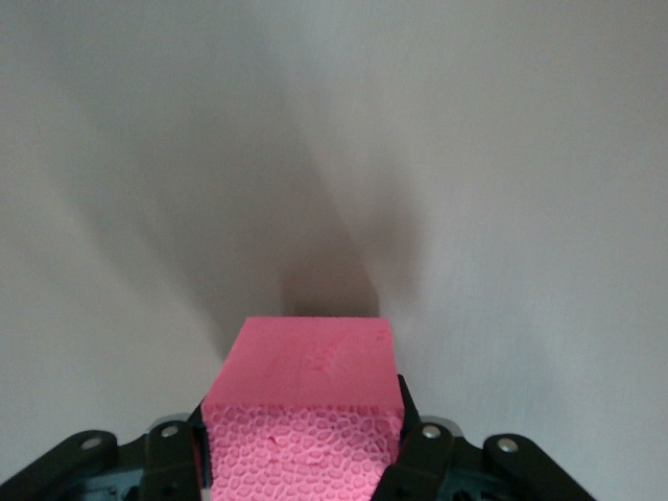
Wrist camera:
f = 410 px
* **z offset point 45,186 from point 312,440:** 60 millimetres
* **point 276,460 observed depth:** 118 millimetres
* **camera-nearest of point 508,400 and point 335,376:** point 335,376
